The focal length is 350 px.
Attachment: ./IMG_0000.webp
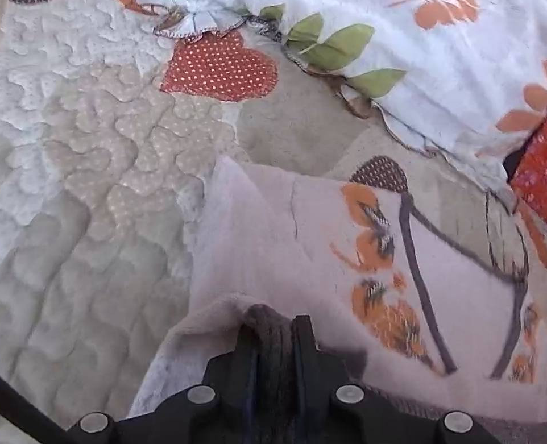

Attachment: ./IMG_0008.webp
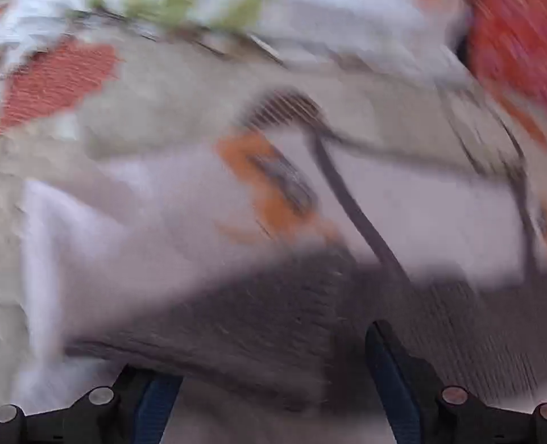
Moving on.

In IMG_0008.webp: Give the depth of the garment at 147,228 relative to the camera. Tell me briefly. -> Looks like 15.9 cm.
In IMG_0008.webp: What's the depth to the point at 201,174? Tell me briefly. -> Around 18.0 cm.
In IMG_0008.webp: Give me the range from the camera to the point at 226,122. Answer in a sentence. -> I'd estimate 20.0 cm.
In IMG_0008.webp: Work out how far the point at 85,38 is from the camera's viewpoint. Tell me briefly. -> 20.3 cm.
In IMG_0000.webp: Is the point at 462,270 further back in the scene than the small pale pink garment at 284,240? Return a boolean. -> True
